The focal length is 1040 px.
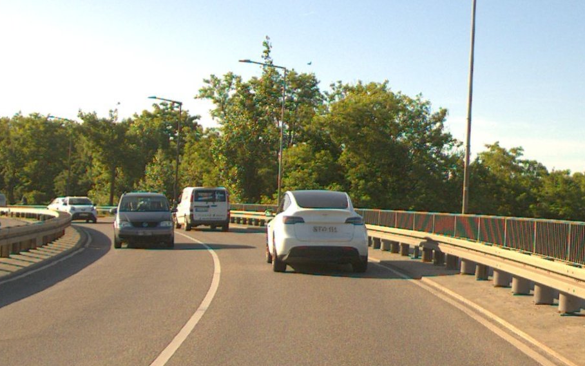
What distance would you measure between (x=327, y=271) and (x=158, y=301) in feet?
20.5

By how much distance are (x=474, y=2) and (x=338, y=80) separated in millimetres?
38867

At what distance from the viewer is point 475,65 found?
104 feet

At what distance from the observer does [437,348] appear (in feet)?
34.4

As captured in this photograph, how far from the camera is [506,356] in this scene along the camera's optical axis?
389 inches

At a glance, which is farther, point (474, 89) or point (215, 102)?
point (215, 102)

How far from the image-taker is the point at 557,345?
33.5 ft

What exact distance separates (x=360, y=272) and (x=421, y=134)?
44.4m

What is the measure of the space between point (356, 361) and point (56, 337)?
381cm

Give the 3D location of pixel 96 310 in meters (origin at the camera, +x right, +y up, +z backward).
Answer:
(-2.59, -1.63, -14.36)

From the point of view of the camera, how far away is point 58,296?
16.4 m

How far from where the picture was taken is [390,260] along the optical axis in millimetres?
23852

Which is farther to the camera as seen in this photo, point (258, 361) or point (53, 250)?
point (53, 250)

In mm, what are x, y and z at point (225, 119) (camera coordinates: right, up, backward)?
(-4474, 4090, -71767)

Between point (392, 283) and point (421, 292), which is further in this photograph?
point (392, 283)

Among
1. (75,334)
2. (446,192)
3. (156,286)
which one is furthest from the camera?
(446,192)

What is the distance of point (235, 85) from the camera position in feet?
237

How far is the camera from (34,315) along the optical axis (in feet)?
45.4

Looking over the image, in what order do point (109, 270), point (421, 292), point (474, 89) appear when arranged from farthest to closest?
point (474, 89)
point (109, 270)
point (421, 292)

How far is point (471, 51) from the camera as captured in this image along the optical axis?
3162cm

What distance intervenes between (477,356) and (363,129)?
166 ft

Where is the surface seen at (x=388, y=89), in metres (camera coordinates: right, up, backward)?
(5.94, 5.49, -64.05)

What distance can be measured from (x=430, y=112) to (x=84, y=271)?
1707 inches
